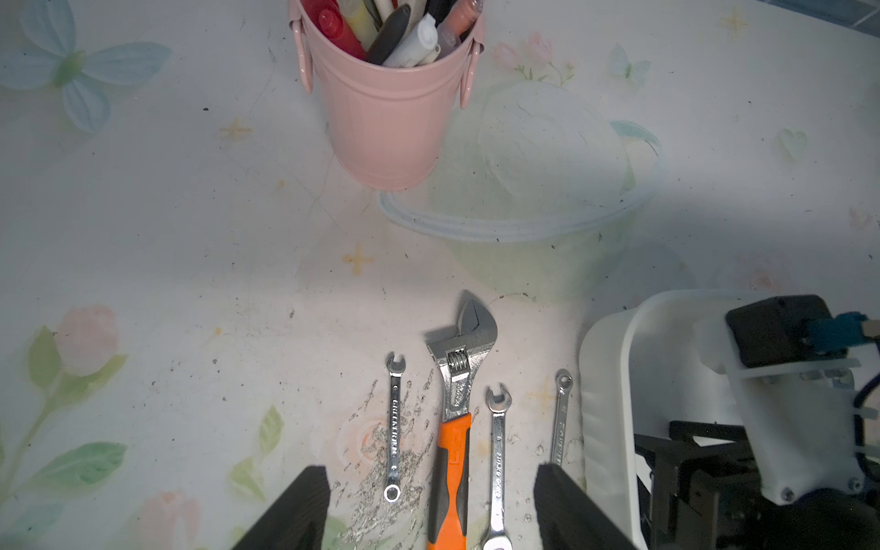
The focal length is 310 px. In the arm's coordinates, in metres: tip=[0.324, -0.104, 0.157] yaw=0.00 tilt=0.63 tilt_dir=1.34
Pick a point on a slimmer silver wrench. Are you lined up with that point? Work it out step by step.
Slimmer silver wrench: pixel (395, 367)
Where the gripper would land if lowered straight down: (398, 391)
Error right in the picture ≈ -0.002 m
Error up in the picture ≈ 0.017 m
Picture right, in the arm's axes = (cos(yaw), sin(yaw)) = (cos(0.00), sin(0.00)) = (1.000, 0.000)
Picture up, in the arm's axes = (-sin(yaw), cos(yaw)) = (0.000, 1.000)
Move = error right × picture right + error up × picture up = -0.002 × (1.000, 0.000) + 0.017 × (0.000, 1.000) = (-0.002, 0.017) m
Target = tip + move = (0.324, -0.104) + (-0.002, 0.017) = (0.322, -0.087) m
Length of the move = √((-0.002)² + 0.017²) = 0.017 m
Lined up (within 0.02 m)? 0.017 < 0.02, so yes
